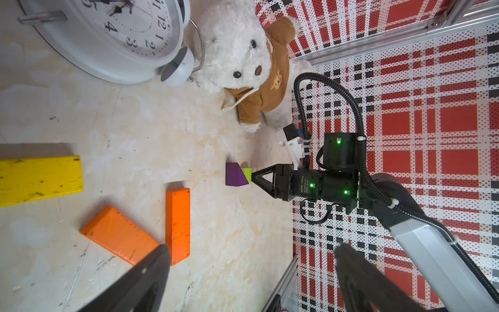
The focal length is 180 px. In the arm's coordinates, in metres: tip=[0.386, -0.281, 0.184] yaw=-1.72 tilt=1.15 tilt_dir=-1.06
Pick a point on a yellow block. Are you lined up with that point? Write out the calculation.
Yellow block: pixel (61, 172)
Spot straight below the gripper: (114, 220)
Gap right in the image ≈ -0.041 m
Gap up in the image ≈ 0.042 m
Image right, in the arm's axes = (cos(yaw), sin(yaw)) = (cos(-1.72), sin(-1.72)) = (-0.149, -0.989)
Image up, in the arm's axes = (-sin(yaw), cos(yaw)) = (0.989, -0.149)
Move = gap right × image right + gap up × image up = -0.041 × (-0.149, -0.989) + 0.042 × (0.989, -0.149) = (0.048, 0.034) m
Target = tip + move = (0.386, -0.281) + (0.048, 0.034) = (0.434, -0.247) m
Length of the move = √(0.048² + 0.034²) = 0.059 m
Lined up (within 0.02 m)? 0.059 ≥ 0.02, so no
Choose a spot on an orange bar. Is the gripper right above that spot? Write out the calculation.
Orange bar: pixel (111, 230)
Spot straight below the gripper: (114, 220)
Gap right in the image ≈ -0.001 m
Gap up in the image ≈ -0.008 m
Image right, in the arm's axes = (cos(yaw), sin(yaw)) = (cos(-1.72), sin(-1.72)) = (-0.149, -0.989)
Image up, in the arm's axes = (-sin(yaw), cos(yaw)) = (0.989, -0.149)
Move = gap right × image right + gap up × image up = -0.001 × (-0.149, -0.989) + (-0.008) × (0.989, -0.149) = (-0.008, 0.002) m
Target = tip + move = (0.386, -0.281) + (-0.008, 0.002) = (0.378, -0.279) m
Length of the move = √((-0.008)² + 0.002²) = 0.008 m
Lined up (within 0.02 m)? 0.008 < 0.02, so yes
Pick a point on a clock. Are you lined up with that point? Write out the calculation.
Clock: pixel (120, 38)
Spot straight below the gripper: (114, 220)
Gap right in the image ≈ -0.023 m, after correcting for the viewing angle (in raw pixels, the point is right of the landing spot)
Gap up in the image ≈ 0.149 m
Image right, in the arm's axes = (cos(yaw), sin(yaw)) = (cos(-1.72), sin(-1.72)) = (-0.149, -0.989)
Image up, in the arm's axes = (-sin(yaw), cos(yaw)) = (0.989, -0.149)
Move = gap right × image right + gap up × image up = -0.023 × (-0.149, -0.989) + 0.149 × (0.989, -0.149) = (0.151, 0.001) m
Target = tip + move = (0.386, -0.281) + (0.151, 0.001) = (0.537, -0.280) m
Length of the move = √(0.151² + 0.001²) = 0.151 m
Lined up (within 0.02 m)? 0.151 ≥ 0.02, so no
